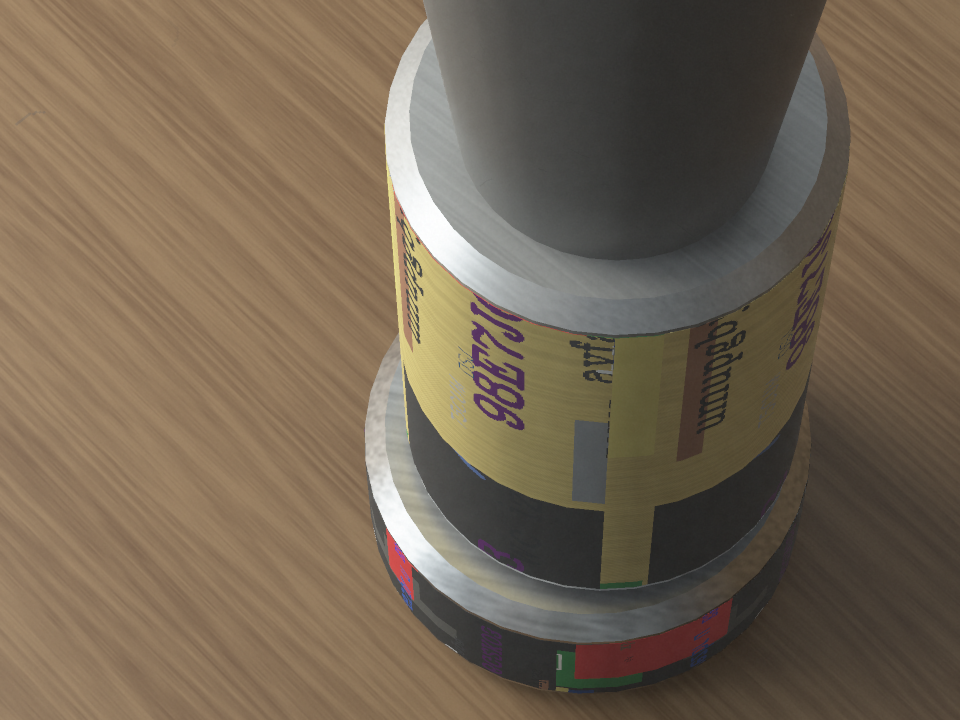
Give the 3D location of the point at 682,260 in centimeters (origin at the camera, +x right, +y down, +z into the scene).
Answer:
(3.1, -1.5, 47.7)

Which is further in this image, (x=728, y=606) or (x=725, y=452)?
(x=728, y=606)

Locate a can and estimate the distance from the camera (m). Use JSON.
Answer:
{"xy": [607, 359], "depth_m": 0.483}

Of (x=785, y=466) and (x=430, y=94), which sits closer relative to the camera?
(x=430, y=94)

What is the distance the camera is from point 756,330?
1.606 ft

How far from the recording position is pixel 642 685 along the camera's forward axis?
59.4cm

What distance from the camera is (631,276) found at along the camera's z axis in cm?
47.6

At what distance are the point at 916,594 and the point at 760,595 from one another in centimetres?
3.6

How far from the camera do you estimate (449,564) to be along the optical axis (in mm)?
574

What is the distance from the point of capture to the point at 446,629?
23.27 inches

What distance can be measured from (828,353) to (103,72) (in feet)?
0.546

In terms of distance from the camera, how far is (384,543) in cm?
59.4

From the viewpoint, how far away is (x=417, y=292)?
0.503 m

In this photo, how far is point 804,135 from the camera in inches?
19.16

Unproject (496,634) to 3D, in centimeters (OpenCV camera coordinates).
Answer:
(0.3, 5.1, 57.7)

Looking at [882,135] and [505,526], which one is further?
[882,135]

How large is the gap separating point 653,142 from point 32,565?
0.221 meters

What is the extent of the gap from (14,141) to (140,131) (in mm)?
27
